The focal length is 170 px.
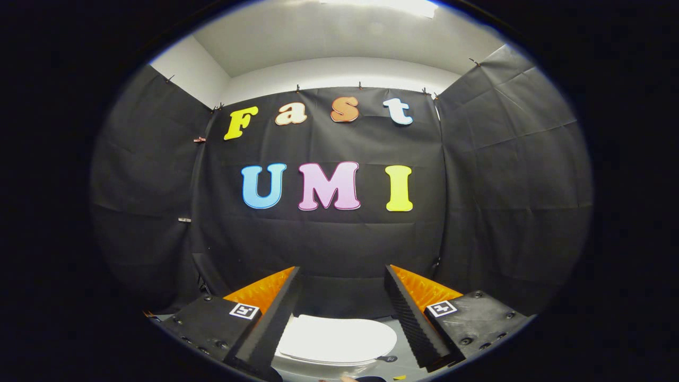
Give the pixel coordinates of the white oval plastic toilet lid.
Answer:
[337,339]

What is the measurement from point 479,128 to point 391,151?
0.610m

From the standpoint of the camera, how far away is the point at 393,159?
3.305ft

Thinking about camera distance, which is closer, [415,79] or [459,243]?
[459,243]

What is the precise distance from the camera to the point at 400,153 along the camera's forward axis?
1014mm

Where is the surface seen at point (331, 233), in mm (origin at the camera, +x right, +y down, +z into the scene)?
(-73, 216, 918)

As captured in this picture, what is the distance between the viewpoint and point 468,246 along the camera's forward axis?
0.750 m

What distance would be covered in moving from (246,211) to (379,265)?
863 millimetres

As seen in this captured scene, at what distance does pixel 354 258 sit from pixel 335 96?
127.1cm

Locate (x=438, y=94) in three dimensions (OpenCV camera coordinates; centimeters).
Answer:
(83.6, -106.6, 111.1)

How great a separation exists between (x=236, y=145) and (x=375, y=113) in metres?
1.036

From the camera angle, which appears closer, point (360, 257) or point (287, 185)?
point (360, 257)

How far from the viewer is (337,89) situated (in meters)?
1.104

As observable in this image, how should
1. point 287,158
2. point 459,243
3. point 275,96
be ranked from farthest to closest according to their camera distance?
point 275,96
point 287,158
point 459,243

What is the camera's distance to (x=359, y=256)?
2.907 ft

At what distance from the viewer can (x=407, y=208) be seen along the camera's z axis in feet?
3.123

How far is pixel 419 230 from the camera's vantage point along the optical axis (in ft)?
3.051

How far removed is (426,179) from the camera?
0.982 meters
